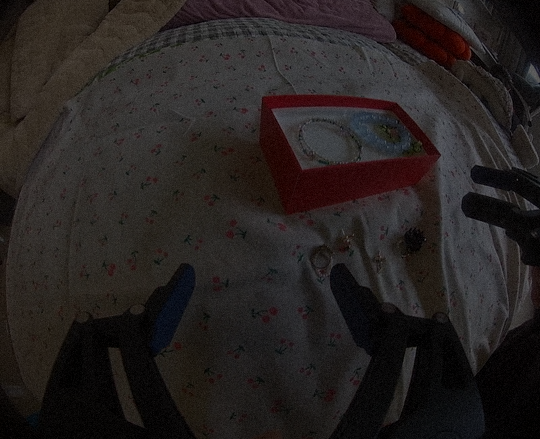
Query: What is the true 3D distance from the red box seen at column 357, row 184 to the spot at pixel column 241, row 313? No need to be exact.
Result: About 14 centimetres.
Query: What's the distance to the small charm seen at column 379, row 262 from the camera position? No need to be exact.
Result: About 16 centimetres.
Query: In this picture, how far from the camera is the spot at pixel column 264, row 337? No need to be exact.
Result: About 13 centimetres.
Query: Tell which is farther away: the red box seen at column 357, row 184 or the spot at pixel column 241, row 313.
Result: The red box seen at column 357, row 184.
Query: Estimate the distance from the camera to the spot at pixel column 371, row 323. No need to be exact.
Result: About 6 centimetres.
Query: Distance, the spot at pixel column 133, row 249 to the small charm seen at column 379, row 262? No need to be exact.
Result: About 22 centimetres.
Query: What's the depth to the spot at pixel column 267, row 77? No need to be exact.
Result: About 26 centimetres.
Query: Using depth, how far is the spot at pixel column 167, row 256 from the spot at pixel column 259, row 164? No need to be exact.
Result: About 12 centimetres.
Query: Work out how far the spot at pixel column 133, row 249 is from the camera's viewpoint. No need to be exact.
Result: About 15 centimetres.
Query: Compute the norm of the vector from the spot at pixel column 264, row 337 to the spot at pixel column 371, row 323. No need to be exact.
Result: About 9 centimetres.
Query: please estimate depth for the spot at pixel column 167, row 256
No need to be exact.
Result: About 15 centimetres.
